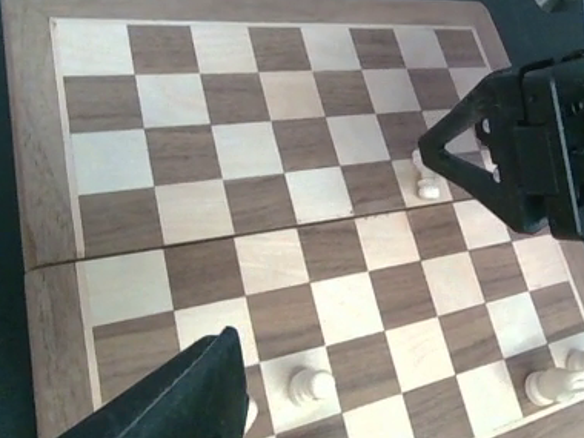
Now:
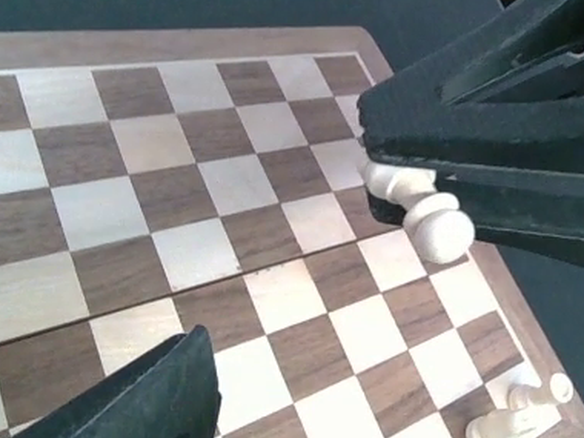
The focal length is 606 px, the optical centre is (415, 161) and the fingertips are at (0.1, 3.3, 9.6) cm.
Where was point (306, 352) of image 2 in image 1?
[399, 291]
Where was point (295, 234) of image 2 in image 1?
[401, 189]
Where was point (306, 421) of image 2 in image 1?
[393, 347]
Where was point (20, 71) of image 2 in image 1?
[193, 23]
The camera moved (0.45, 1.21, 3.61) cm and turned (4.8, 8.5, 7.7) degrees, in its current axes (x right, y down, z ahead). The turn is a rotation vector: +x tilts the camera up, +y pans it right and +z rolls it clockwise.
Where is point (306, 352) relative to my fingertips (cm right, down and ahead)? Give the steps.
Match in image 1: (399, 291)
Lens distortion: small
Corrected for the turn = (399, 291) rotated by (-4.8, -8.5, -7.7) degrees = (329, 354)
Shift in x = 329 - 306 = 23 px
Pixels from centre = 329 - 415 = -86 px
Depth = (focal length * move right - pixels from centre * move ahead) / shift = (606 * 0.45 - (-86) * 3.61) / 23 = (272.7 - (-310.46)) / 23 = 583.16 / 23 = 25.4 cm
Right of the camera = (x - centre x) * depth / focal length = (306 - 415) * 25.4 / 606 = -4.6 cm
Down from the camera = (y - centre y) * depth / focal length = (352 - 161) * 25.4 / 606 = 8.0 cm
Offset = (right, down, depth) - fingertips = (-4.6, 8.0, 25.4) - (0.1, 3.3, 9.6) = (-4.7, 4.7, 15.8) cm
Between the fingers? no
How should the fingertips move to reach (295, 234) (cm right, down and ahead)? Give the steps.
Match in image 1: (401, 189)
Lens distortion: small
Corrected for the turn = (401, 189) rotated by (-4.8, -8.5, -7.7) degrees = (317, 249)
Shift in x = 317 - 295 = 22 px
Pixels from centre = 317 - 415 = -98 px
Depth = (focal length * move right - pixels from centre * move ahead) / shift = (606 * 0.45 - (-98) * 3.61) / 22 = (272.7 - (-353.78)) / 22 = 626.48 / 22 = 28.5 cm
Right of the camera = (x - centre x) * depth / focal length = (295 - 415) * 28.5 / 606 = -5.6 cm
Down from the camera = (y - centre y) * depth / focal length = (234 - 161) * 28.5 / 606 = 3.4 cm
Offset = (right, down, depth) - fingertips = (-5.6, 3.4, 28.5) - (0.1, 3.3, 9.6) = (-5.7, 0.1, 18.9) cm
Between the fingers? no
